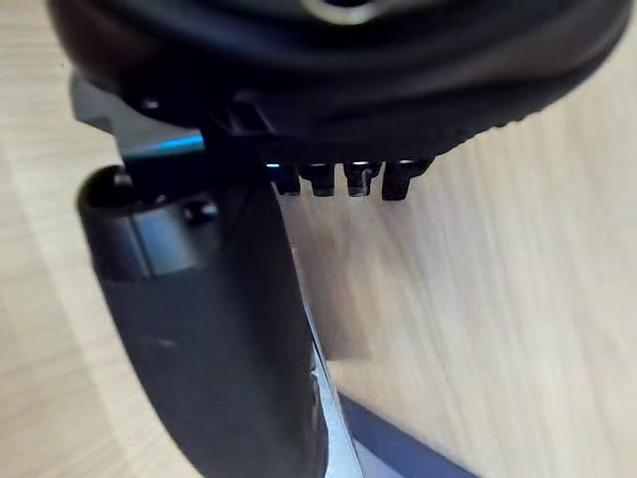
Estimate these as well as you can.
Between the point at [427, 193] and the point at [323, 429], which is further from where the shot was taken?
the point at [427, 193]
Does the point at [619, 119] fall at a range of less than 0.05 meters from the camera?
no
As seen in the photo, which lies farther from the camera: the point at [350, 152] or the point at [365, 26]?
the point at [350, 152]
